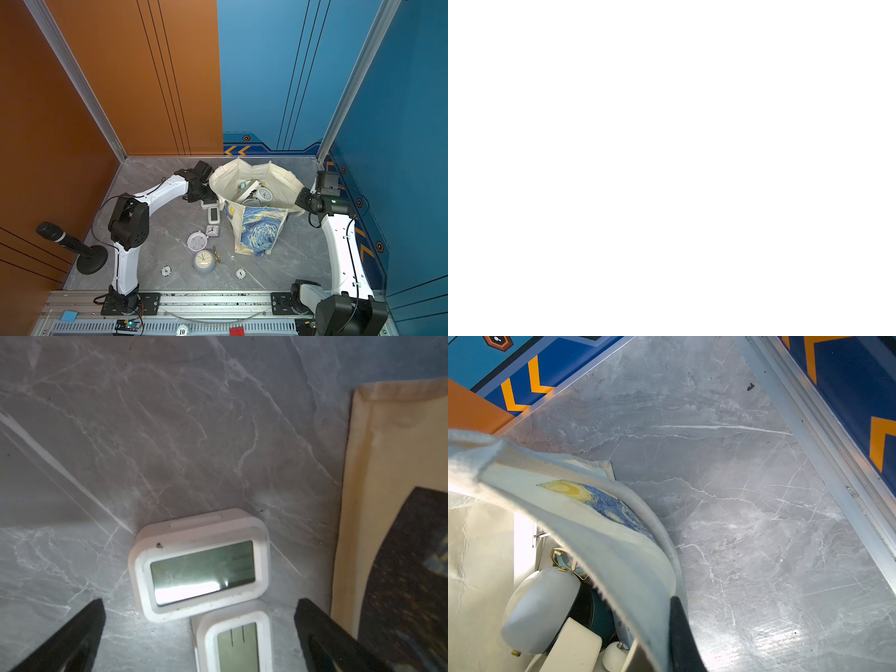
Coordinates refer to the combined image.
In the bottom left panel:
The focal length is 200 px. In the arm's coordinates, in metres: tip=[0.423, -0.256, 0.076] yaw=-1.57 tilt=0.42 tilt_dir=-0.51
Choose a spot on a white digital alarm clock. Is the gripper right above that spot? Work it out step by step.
White digital alarm clock: at (199, 566)
Spot straight below the gripper: (192, 580)
Gap right in the image ~ 0.004 m
Gap up in the image ~ 0.007 m
Image right, in the arm's axes = (cos(yaw), sin(yaw)) = (cos(-1.57), sin(-1.57)) = (0.001, -1.000)
Image up, in the arm's axes = (-sin(yaw), cos(yaw)) = (1.000, 0.001)
Move = gap right * image right + gap up * image up = 0.004 * (0.001, -1.000) + 0.007 * (1.000, 0.001) = (0.007, -0.004) m
New position = tip + move = (0.423, -0.256) + (0.007, -0.004) = (0.430, -0.260) m
Length of the move = sqrt(0.007**2 + (-0.004)**2) = 0.008 m
Lined up (within 0.02 m)? 0.008 < 0.02, so yes
